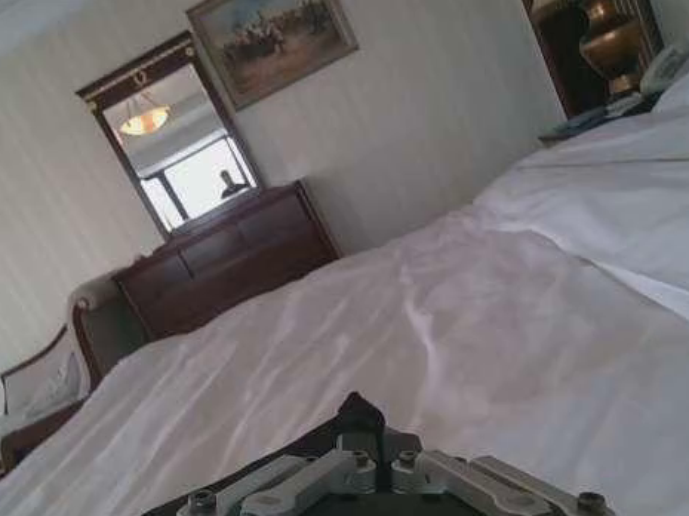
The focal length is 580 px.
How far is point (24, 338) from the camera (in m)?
3.71
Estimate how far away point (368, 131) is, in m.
3.44
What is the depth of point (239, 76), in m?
3.34
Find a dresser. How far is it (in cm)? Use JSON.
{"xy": [267, 239], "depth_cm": 311.2}
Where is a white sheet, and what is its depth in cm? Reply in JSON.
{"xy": [507, 346], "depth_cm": 61.1}
